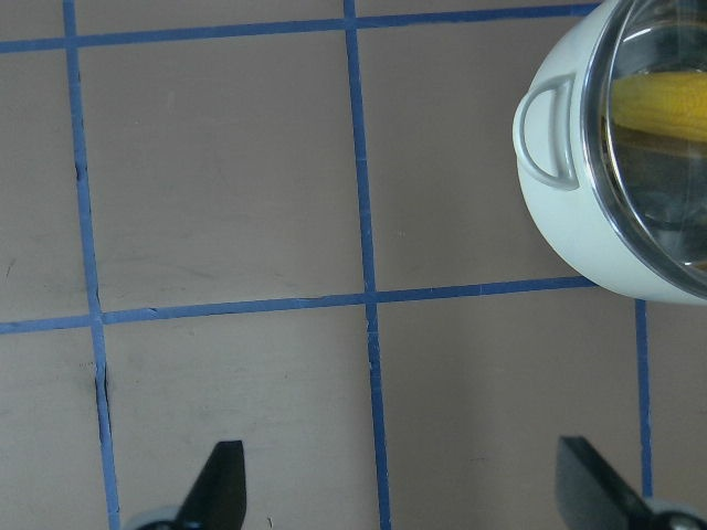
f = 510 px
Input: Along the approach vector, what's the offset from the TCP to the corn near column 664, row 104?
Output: 214mm more.
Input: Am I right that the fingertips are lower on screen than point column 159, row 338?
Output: Yep.
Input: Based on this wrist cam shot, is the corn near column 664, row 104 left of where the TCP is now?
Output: Nope
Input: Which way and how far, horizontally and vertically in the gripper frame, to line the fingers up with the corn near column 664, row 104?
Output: You'd move 205mm to the right and 150mm up.
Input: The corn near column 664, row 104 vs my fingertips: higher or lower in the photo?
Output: The corn near column 664, row 104 is higher in the photo.
